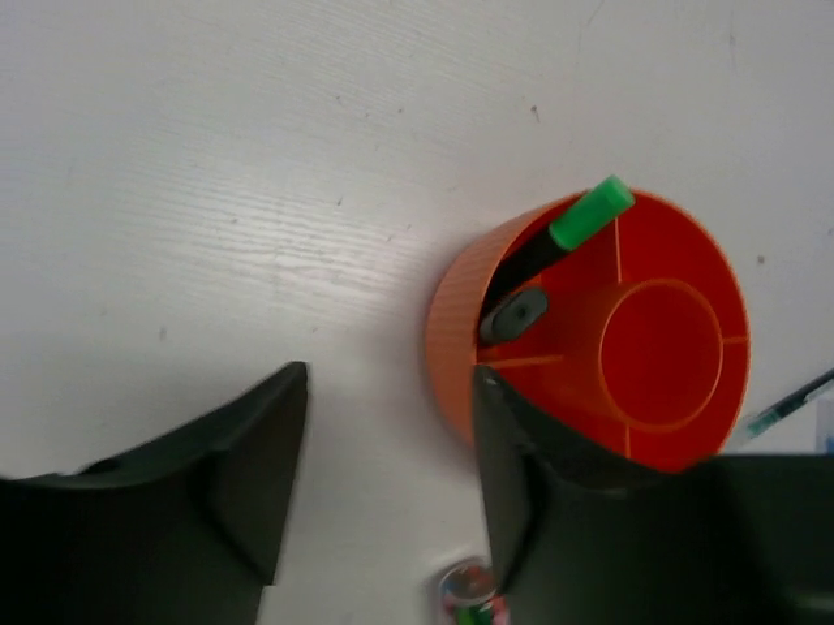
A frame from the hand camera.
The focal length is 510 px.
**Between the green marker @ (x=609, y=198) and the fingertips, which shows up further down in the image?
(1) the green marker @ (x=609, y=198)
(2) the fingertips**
(2)

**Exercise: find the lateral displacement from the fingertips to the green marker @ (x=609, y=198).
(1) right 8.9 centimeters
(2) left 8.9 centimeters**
(1)

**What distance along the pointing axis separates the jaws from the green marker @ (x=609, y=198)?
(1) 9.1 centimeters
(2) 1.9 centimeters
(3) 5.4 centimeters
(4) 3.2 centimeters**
(1)

